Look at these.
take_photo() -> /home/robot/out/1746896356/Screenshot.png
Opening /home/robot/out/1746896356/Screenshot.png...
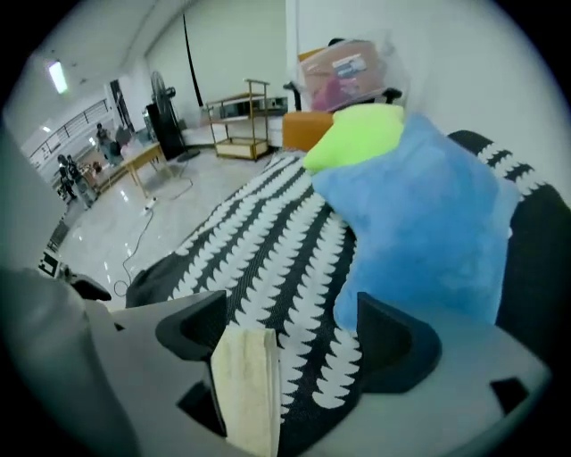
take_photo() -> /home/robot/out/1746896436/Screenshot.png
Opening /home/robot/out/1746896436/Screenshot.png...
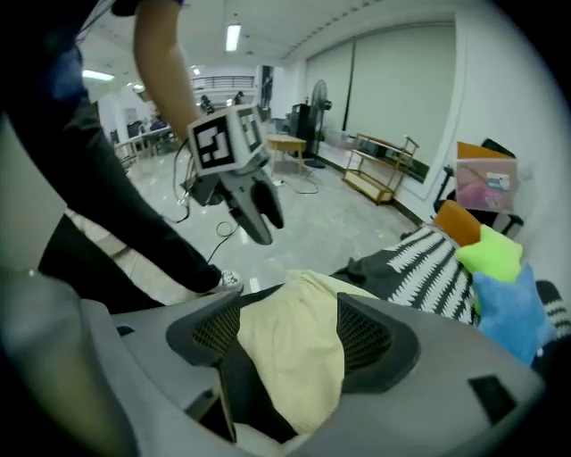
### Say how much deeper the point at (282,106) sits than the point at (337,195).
147.7 centimetres

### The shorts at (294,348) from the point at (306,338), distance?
2.2 centimetres

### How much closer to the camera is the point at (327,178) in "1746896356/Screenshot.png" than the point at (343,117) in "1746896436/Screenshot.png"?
168.4 centimetres

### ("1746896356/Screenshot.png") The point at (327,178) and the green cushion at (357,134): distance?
14.2 centimetres

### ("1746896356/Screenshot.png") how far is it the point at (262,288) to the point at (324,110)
87.8 centimetres

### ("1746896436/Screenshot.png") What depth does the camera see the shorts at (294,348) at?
15.1 centimetres

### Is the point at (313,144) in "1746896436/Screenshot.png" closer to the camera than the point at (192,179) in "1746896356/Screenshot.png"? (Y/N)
N

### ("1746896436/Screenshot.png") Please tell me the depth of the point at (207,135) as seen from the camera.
11.5 centimetres

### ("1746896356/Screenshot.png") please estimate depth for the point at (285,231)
23.0 centimetres

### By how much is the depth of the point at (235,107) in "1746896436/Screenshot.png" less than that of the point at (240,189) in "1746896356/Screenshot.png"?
24.7 centimetres

